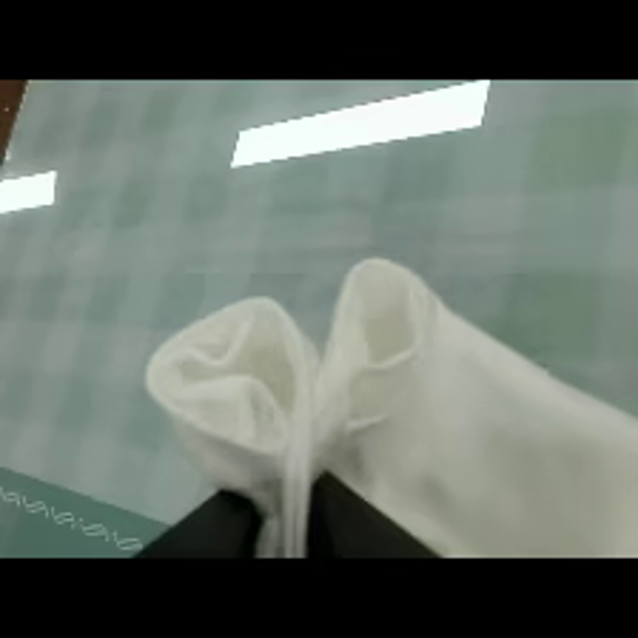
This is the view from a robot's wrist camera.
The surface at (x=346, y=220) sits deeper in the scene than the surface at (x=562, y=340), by 8 cm.
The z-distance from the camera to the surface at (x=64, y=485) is 44 cm.
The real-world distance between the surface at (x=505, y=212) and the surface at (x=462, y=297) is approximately 4 cm.
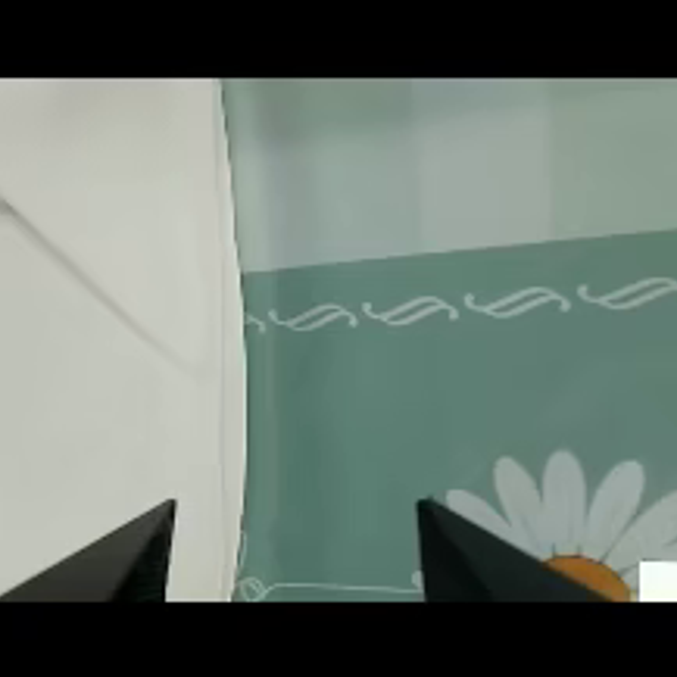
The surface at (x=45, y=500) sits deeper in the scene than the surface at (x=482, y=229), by 8 cm.
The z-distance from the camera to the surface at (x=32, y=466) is 32 cm.
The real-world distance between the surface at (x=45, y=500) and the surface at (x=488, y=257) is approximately 23 cm.
